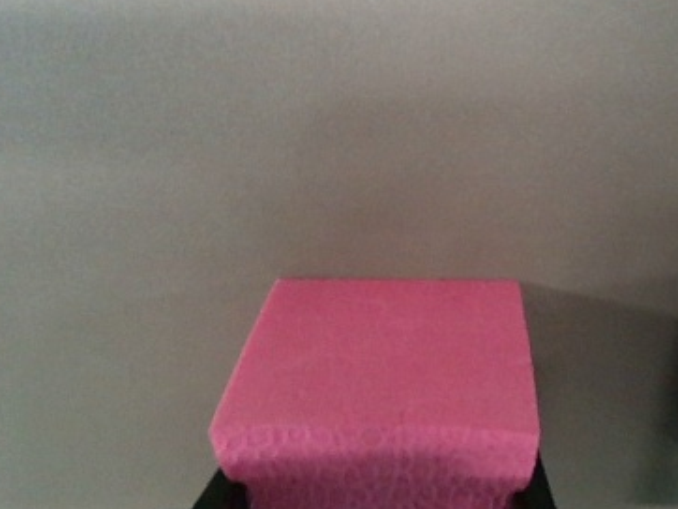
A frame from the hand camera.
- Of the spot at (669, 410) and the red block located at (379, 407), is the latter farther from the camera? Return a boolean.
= False
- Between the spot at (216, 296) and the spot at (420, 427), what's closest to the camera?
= spot at (420, 427)
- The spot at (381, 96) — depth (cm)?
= 15.5
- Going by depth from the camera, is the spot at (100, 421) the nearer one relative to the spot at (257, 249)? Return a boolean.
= False
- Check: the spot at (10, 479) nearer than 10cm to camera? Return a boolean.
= False
